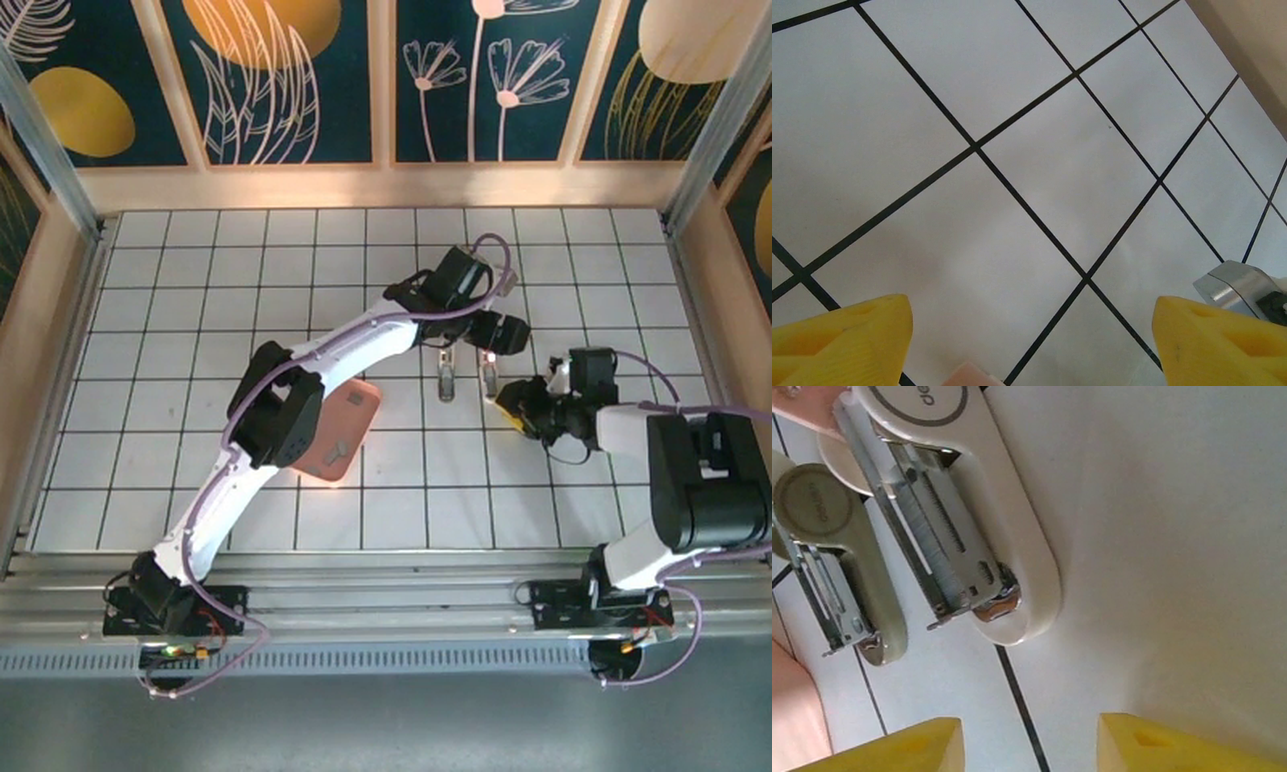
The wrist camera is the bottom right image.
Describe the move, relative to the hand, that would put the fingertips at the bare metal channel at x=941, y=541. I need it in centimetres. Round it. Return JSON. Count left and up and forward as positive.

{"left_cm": 2, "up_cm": 3, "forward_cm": 2}

